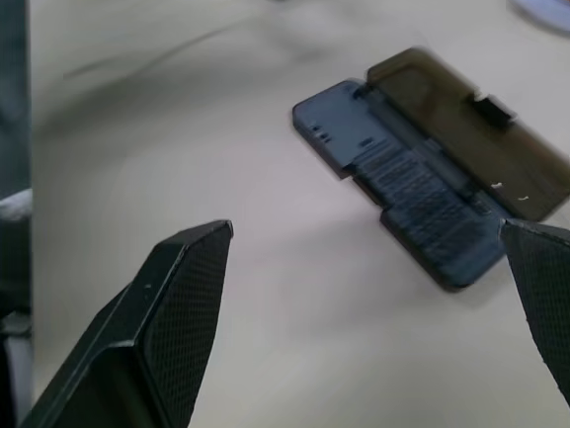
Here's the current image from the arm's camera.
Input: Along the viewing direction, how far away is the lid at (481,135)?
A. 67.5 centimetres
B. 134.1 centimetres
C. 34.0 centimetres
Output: C. 34.0 centimetres
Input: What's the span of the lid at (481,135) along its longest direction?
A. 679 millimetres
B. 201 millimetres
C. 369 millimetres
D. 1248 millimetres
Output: B. 201 millimetres
